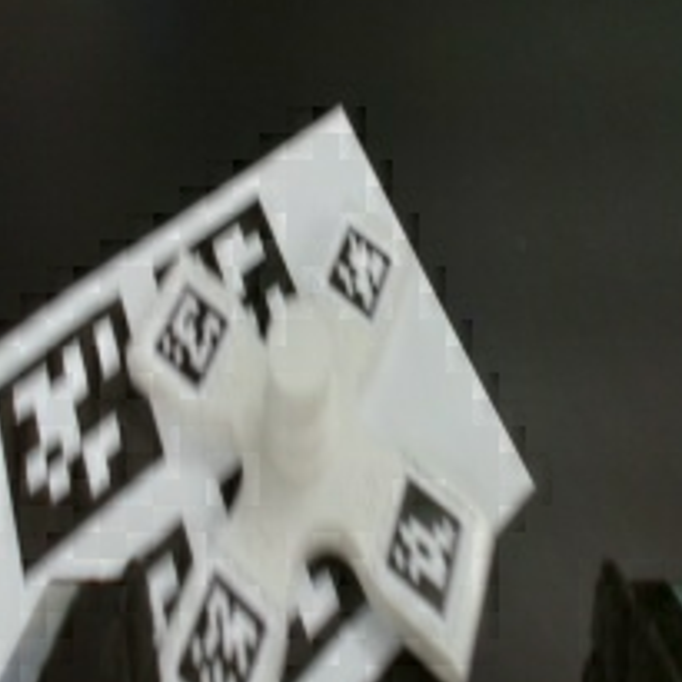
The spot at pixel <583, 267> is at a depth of 228 millimeters.
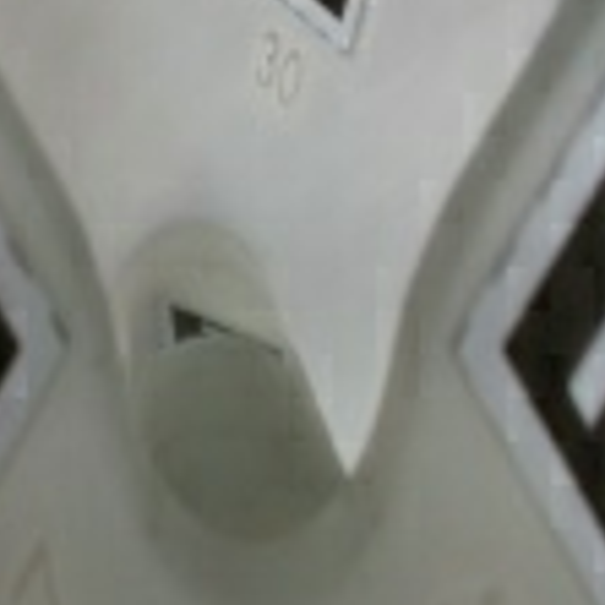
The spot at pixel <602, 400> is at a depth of 68 millimeters.
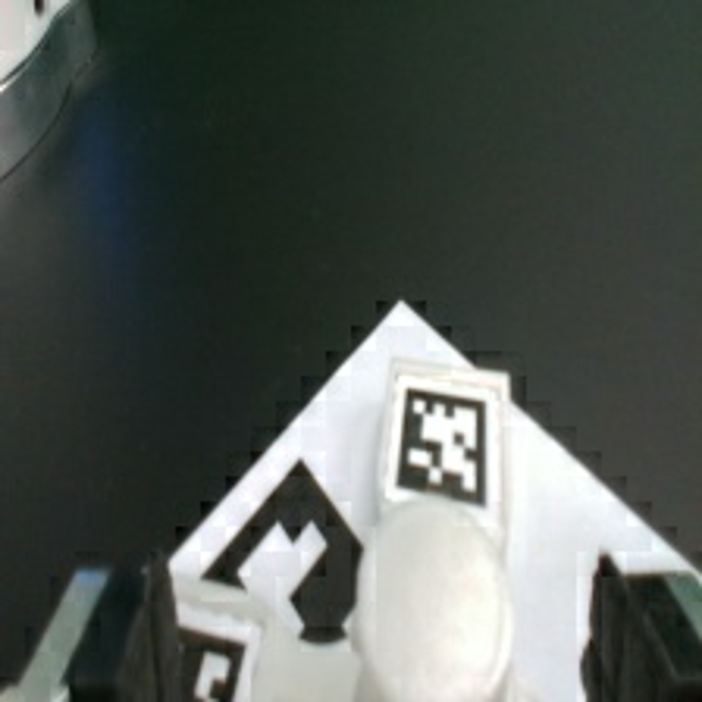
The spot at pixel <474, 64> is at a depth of 258 millimeters.
